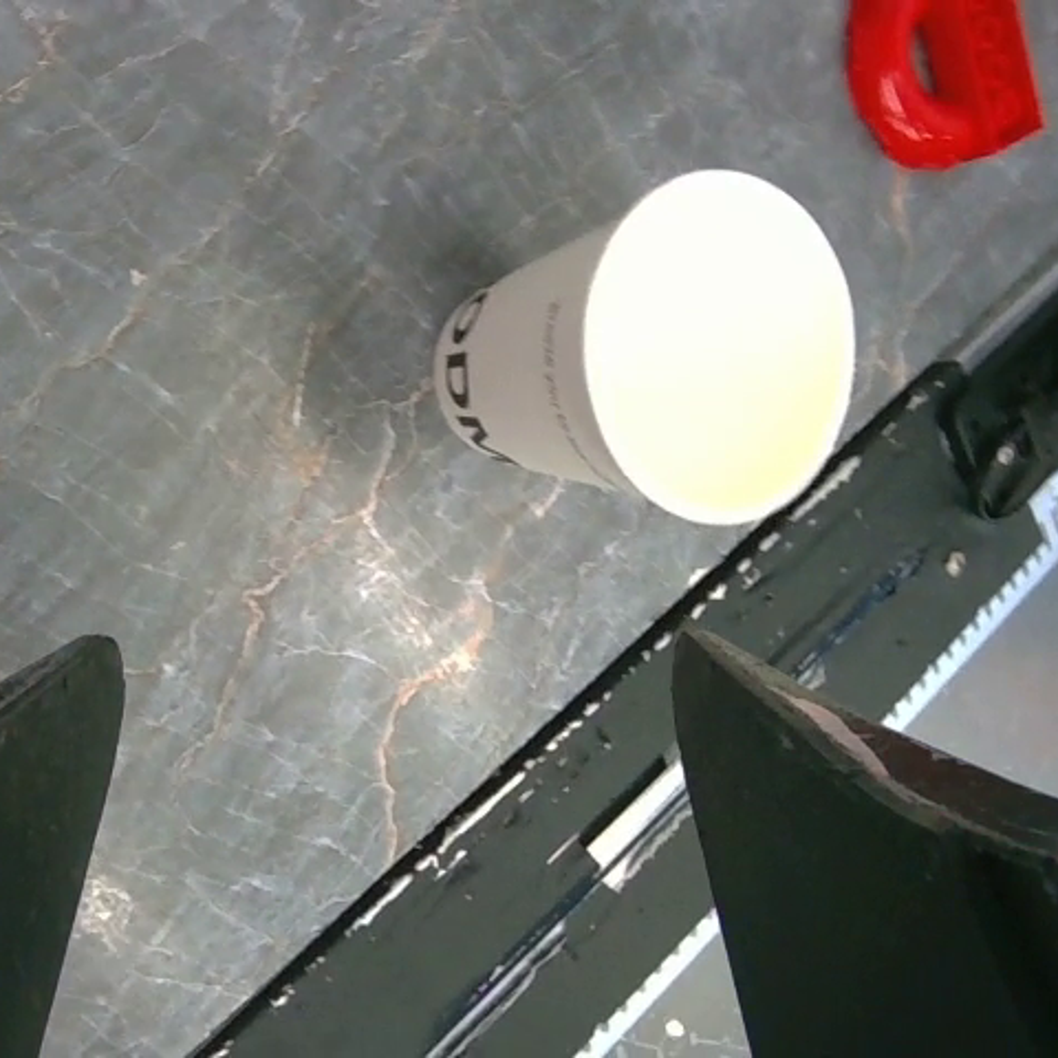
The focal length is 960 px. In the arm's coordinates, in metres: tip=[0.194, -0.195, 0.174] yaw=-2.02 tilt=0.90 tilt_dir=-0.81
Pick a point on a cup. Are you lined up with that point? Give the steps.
Cup: pixel (646, 364)
Where the gripper would land if it went straight down: (185, 565)
Offset right in the image: about 0.092 m
Offset up in the image: about 0.054 m
Image right, in the arm's axes = (cos(yaw), sin(yaw)) = (cos(-2.02), sin(-2.02)) = (-0.434, -0.901)
Image up, in the arm's axes = (-sin(yaw), cos(yaw)) = (0.901, -0.434)
Move = offset right * image right + offset up * image up = 0.092 * (-0.434, -0.901) + 0.054 * (0.901, -0.434) = (0.009, -0.106) m
Goal = tip + move = (0.194, -0.195) + (0.009, -0.106) = (0.203, -0.301) m
Distance to move = sqrt(0.009^2 + (-0.106)^2) = 0.106 m
Lined up (within 0.02 m)? 0.106 >= 0.02, so no
